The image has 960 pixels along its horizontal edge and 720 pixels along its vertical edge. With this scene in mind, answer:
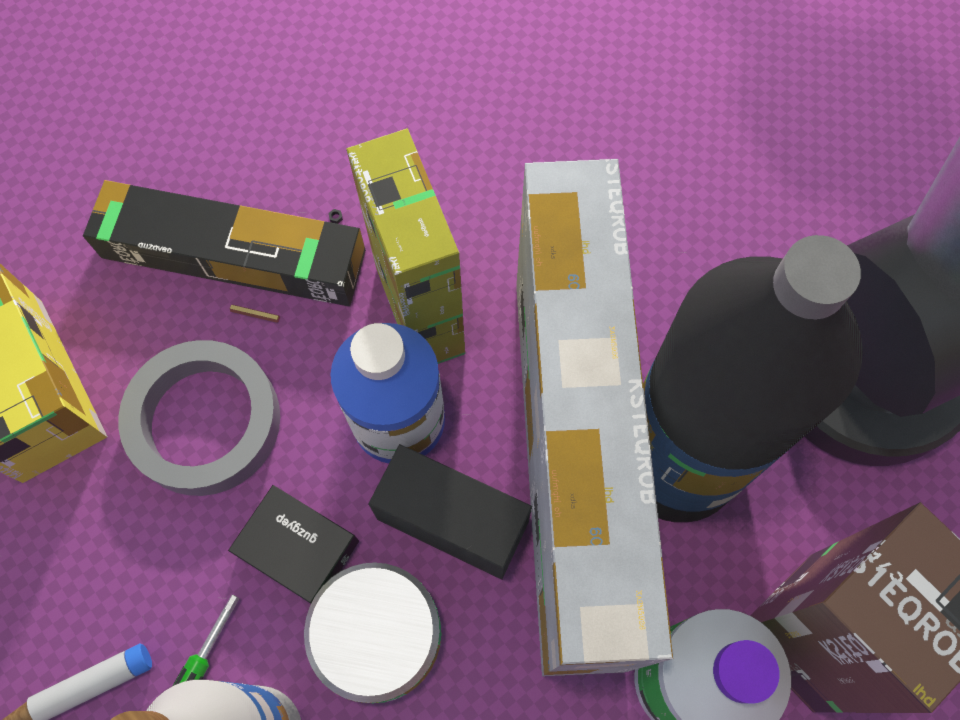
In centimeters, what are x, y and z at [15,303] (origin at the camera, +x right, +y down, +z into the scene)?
(-30.6, -3.7, 64.0)

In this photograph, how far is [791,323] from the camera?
1.315 feet

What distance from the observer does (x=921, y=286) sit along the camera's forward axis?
0.51 metres

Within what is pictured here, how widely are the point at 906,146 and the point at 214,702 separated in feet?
2.10

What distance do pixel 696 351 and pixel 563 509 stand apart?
0.354 feet

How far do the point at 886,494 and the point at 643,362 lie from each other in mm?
188

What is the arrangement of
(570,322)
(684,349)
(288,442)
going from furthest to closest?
(288,442) > (570,322) > (684,349)

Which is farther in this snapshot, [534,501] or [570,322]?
[534,501]

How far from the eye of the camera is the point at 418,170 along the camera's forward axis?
56.5 centimetres

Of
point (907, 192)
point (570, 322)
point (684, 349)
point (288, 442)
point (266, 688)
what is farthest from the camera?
point (907, 192)

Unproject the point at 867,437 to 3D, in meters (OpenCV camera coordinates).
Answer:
(0.258, 0.052, 0.645)

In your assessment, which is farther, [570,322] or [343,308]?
[343,308]

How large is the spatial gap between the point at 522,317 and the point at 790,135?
283mm

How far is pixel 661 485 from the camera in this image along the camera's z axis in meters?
0.59

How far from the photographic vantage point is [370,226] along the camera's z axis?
609 millimetres

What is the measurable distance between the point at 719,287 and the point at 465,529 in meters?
0.24

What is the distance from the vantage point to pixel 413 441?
0.63 metres

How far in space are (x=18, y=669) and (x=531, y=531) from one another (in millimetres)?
348

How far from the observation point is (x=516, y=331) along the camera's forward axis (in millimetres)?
710

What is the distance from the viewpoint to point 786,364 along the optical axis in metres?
0.42

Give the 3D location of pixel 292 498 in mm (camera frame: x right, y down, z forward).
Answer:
(-124, 92, 643)

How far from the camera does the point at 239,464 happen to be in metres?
0.65

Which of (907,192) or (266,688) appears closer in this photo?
(266,688)
